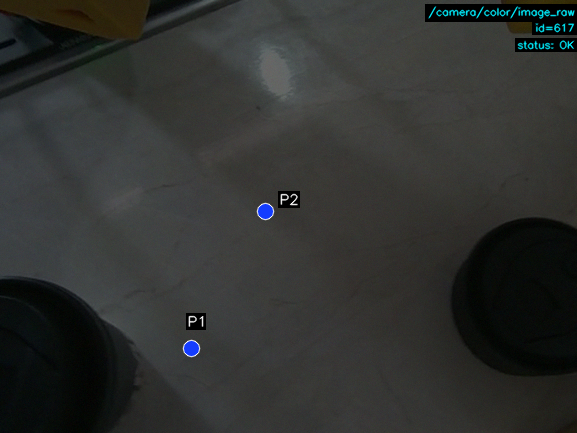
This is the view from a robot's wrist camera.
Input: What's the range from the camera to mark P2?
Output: 33.7 centimetres
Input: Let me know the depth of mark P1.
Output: 31.2 centimetres
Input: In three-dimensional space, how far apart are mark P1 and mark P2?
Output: 10.0 centimetres
